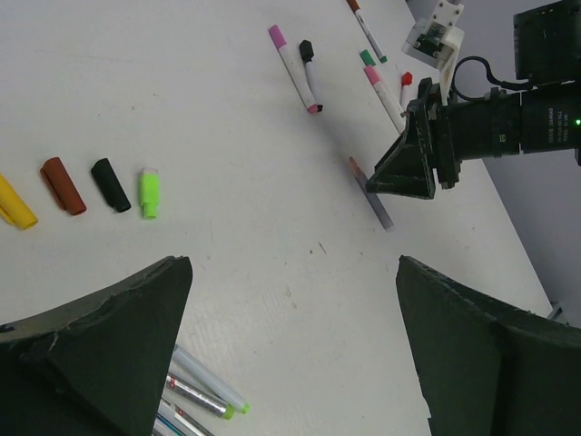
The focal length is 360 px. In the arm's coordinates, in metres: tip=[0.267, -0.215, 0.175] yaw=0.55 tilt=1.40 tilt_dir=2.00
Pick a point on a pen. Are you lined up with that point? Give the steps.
Pen: at (184, 359)
Where the gripper would land if it went straight down: (172, 325)
Offset right in the image: about 0.011 m
Offset up in the image: about -0.023 m
Image right, in the arm's axes = (cos(yaw), sin(yaw)) = (cos(0.55), sin(0.55)) = (0.853, 0.523)
Image up, in the arm's axes = (-sin(yaw), cos(yaw)) = (-0.523, 0.853)
Move = offset right * image right + offset up * image up = 0.011 * (0.853, 0.523) + (-0.023) * (-0.523, 0.853) = (0.021, -0.014) m
Target = tip + move = (0.267, -0.215) + (0.021, -0.014) = (0.288, -0.229) m
Length of the move = sqrt(0.021^2 + (-0.014)^2) = 0.025 m
Lined up (within 0.02 m)? 0.025 >= 0.02, so no
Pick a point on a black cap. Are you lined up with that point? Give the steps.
Black cap: at (103, 174)
Where the gripper would land if it went straight down: (172, 325)
Offset right in the image: about -0.073 m
Offset up in the image: about 0.097 m
Image right, in the arm's axes = (cos(yaw), sin(yaw)) = (cos(0.55), sin(0.55)) = (0.853, 0.523)
Image up, in the arm's axes = (-sin(yaw), cos(yaw)) = (-0.523, 0.853)
Move = offset right * image right + offset up * image up = -0.073 * (0.853, 0.523) + 0.097 * (-0.523, 0.853) = (-0.113, 0.045) m
Target = tip + move = (0.267, -0.215) + (-0.113, 0.045) = (0.154, -0.170) m
Length of the move = sqrt((-0.113)^2 + 0.045^2) = 0.122 m
Lined up (within 0.02 m)? 0.122 >= 0.02, so no
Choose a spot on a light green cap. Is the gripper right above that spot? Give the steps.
Light green cap: at (150, 179)
Where the gripper would land if it went straight down: (172, 325)
Offset right in the image: about -0.041 m
Offset up in the image: about 0.105 m
Image right, in the arm's axes = (cos(yaw), sin(yaw)) = (cos(0.55), sin(0.55)) = (0.853, 0.523)
Image up, in the arm's axes = (-sin(yaw), cos(yaw)) = (-0.523, 0.853)
Move = offset right * image right + offset up * image up = -0.041 * (0.853, 0.523) + 0.105 * (-0.523, 0.853) = (-0.090, 0.068) m
Target = tip + move = (0.267, -0.215) + (-0.090, 0.068) = (0.177, -0.147) m
Length of the move = sqrt((-0.090)^2 + 0.068^2) = 0.113 m
Lined up (within 0.02 m)? 0.113 >= 0.02, so no
